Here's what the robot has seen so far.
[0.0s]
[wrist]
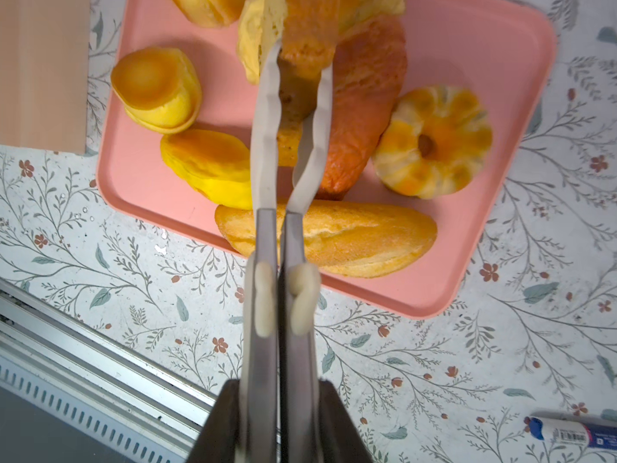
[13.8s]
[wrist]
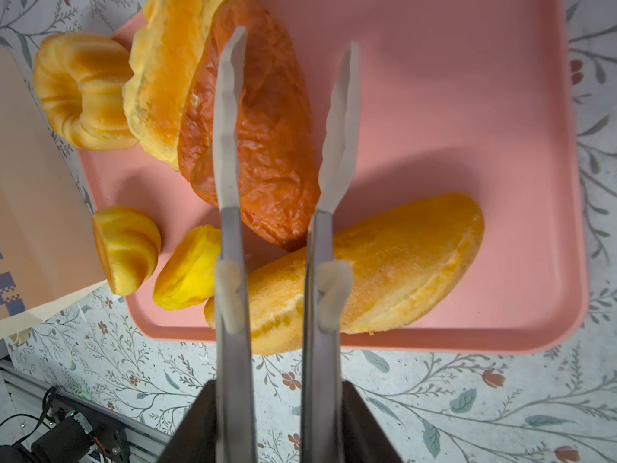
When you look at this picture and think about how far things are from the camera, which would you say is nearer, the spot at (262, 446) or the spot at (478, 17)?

The spot at (478, 17).

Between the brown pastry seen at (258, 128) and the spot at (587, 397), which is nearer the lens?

The brown pastry seen at (258, 128).

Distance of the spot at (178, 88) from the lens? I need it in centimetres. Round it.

18 centimetres.

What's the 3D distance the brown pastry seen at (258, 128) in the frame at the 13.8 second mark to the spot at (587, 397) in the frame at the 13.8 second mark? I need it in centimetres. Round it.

24 centimetres.

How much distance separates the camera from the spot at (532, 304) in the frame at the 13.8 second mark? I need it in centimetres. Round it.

18 centimetres.

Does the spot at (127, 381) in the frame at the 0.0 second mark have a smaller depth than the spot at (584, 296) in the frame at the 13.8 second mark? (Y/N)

N.

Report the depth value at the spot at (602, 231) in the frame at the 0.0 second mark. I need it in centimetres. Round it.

30 centimetres.

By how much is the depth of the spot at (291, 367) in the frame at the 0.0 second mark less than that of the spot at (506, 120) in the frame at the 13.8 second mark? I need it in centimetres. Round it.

8 centimetres.

